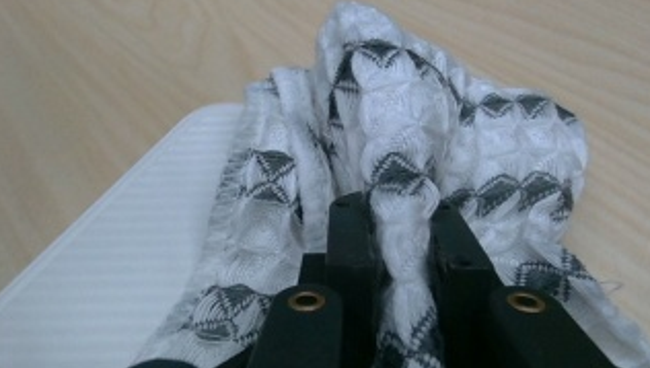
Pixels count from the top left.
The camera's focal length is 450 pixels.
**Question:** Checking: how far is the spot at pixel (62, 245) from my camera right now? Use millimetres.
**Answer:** 142 millimetres

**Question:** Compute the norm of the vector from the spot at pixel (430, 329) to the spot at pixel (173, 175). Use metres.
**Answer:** 0.112 metres

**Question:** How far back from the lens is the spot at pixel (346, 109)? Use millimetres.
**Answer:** 97 millimetres

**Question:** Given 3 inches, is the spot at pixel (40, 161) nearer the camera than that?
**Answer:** No

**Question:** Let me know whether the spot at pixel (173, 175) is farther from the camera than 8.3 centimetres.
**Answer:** Yes

